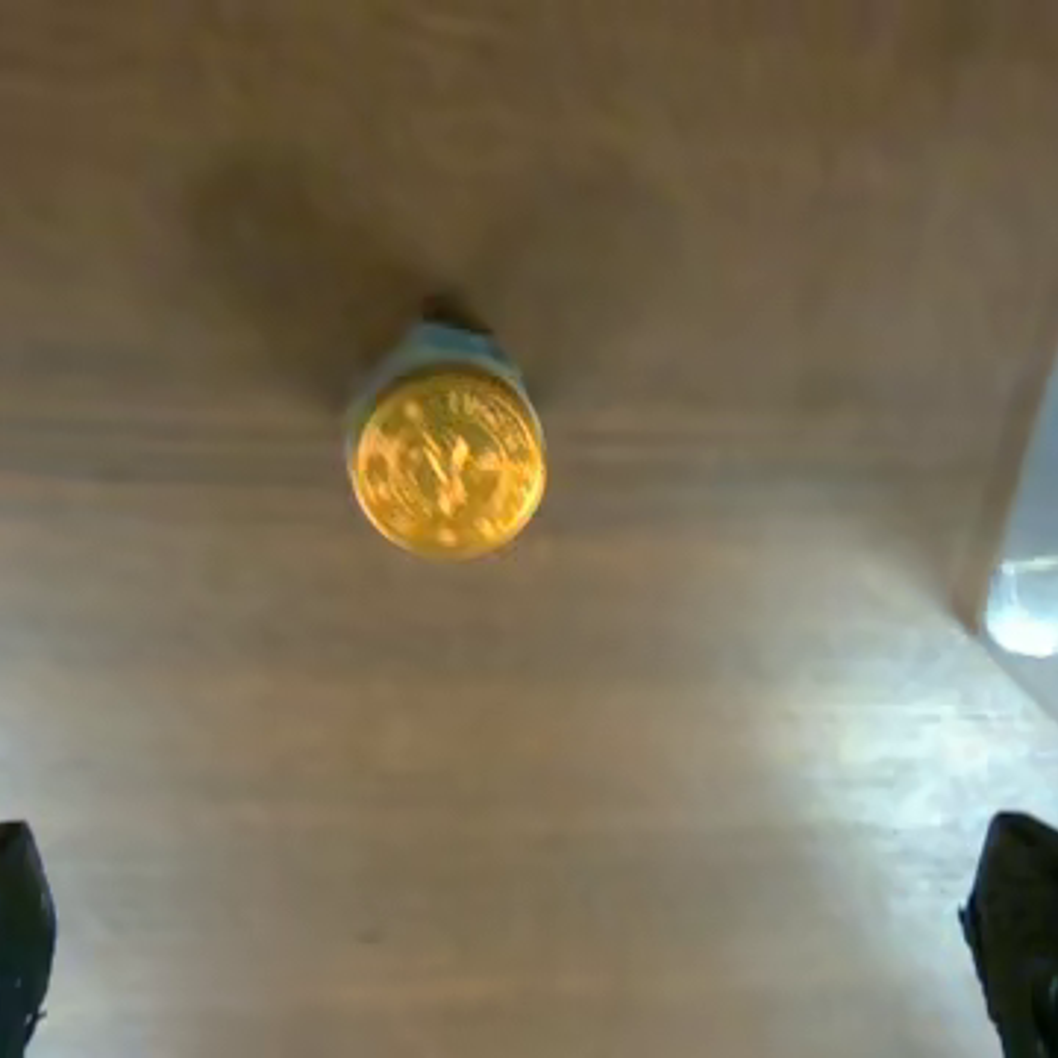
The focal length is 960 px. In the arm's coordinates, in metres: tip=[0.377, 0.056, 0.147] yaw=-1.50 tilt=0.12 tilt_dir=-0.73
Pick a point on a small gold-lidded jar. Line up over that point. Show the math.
Small gold-lidded jar: at (442, 421)
Where the gripper would land: (471, 502)
Gap right in the image ≈ -0.005 m
Gap up in the image ≈ 0.016 m
Image right, in the arm's axes = (cos(yaw), sin(yaw)) = (cos(-1.50), sin(-1.50)) = (0.071, -0.997)
Image up, in the arm's axes = (-sin(yaw), cos(yaw)) = (0.997, 0.071)
Move = gap right · image right + gap up · image up = -0.005 · (0.071, -0.997) + 0.016 · (0.997, 0.071) = (0.016, 0.006) m
Target = tip + move = (0.377, 0.056) + (0.016, 0.006) = (0.393, 0.062) m
Length of the move = √(0.016² + 0.006²) = 0.017 m
Lined up to begin with (within 0.02 m)? 0.017 < 0.02, so yes
